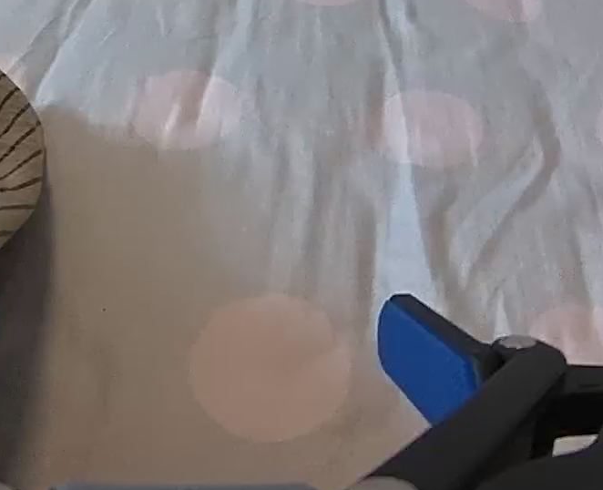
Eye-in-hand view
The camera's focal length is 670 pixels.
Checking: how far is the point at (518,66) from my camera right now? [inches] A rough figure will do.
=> 18 inches
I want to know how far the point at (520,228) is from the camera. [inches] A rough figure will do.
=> 14 inches
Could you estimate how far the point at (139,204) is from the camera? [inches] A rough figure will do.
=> 14 inches
